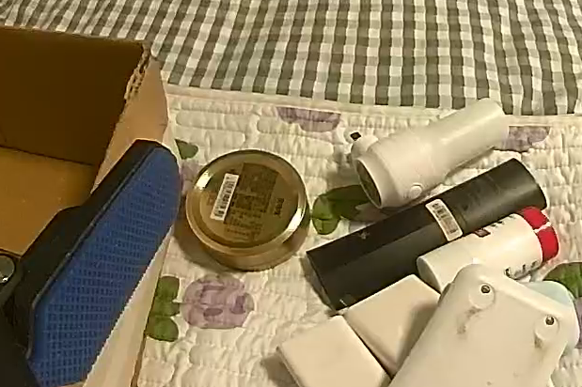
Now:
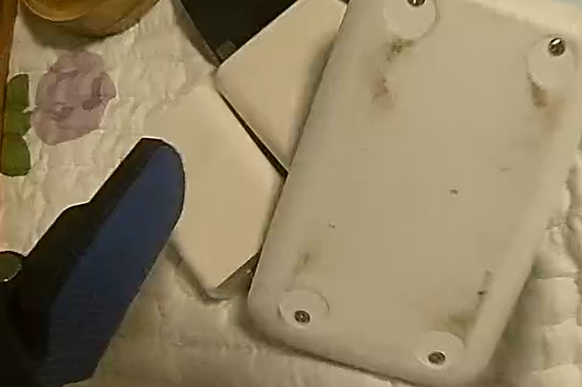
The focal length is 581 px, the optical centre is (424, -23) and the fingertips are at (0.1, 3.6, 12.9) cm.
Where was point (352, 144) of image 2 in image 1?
[443, 355]
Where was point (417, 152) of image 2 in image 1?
[474, 363]
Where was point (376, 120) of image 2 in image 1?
[457, 345]
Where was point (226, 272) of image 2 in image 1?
out of view
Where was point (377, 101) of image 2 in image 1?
[459, 336]
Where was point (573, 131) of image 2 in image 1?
[550, 366]
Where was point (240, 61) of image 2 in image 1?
[362, 308]
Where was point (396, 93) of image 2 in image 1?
[469, 333]
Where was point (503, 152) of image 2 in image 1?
[516, 367]
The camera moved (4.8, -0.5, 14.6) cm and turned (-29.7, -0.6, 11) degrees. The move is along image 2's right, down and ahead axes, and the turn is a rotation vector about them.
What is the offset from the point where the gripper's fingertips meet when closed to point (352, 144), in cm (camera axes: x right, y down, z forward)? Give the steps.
In image 1: (443, 355)
Lens distortion: too large to triangulate
Depth by eye ≈ 13.5 cm
Right of the camera = (x - centre x) × depth / focal length = (352 - 424) × 13.5 / 581 = -1.7 cm
Down from the camera = (y - centre y) × depth / focal length = (144 - (-23)) × 13.5 / 581 = 3.9 cm
From the fingertips = (right, down, depth) - fingertips = (-1.7, 3.9, 13.5) - (0.1, 3.6, 12.9) = (-1.8, 0.3, 0.6) cm
Between the fingers? yes
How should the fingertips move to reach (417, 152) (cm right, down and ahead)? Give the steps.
In image 1: (474, 363)
Lens distortion: too large to triangulate
Depth by eye ≈ 13.5 cm
Right of the camera = (x - centre x) × depth / focal length = (417 - 424) × 13.5 / 581 = -0.2 cm
Down from the camera = (y - centre y) × depth / focal length = (152 - (-23)) × 13.5 / 581 = 4.1 cm
From the fingertips = (right, down, depth) - fingertips = (-0.2, 4.1, 13.5) - (0.1, 3.6, 12.9) = (-0.3, 0.5, 0.6) cm
Between the fingers? yes
